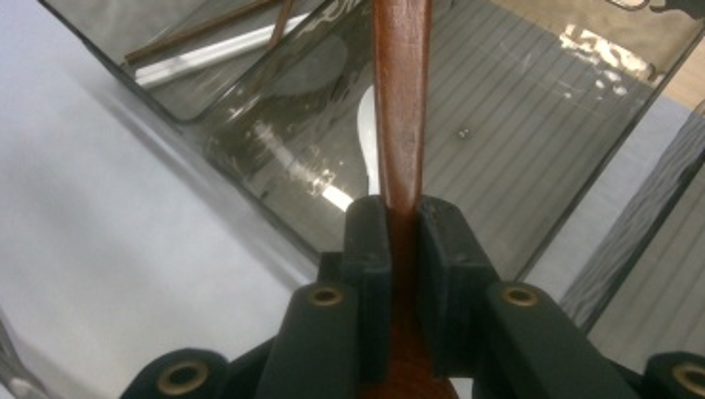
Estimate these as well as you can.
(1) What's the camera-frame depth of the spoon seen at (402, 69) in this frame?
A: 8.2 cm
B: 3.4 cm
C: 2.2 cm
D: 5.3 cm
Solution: A
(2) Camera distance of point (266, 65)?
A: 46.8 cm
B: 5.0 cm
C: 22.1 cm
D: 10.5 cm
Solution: C
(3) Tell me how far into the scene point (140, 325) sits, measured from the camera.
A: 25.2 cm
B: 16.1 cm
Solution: A
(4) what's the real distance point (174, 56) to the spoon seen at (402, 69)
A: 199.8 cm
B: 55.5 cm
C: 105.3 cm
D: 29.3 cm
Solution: D
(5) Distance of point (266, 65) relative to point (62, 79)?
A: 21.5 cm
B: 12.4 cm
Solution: A
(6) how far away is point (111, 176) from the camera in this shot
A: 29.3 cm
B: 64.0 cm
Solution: A
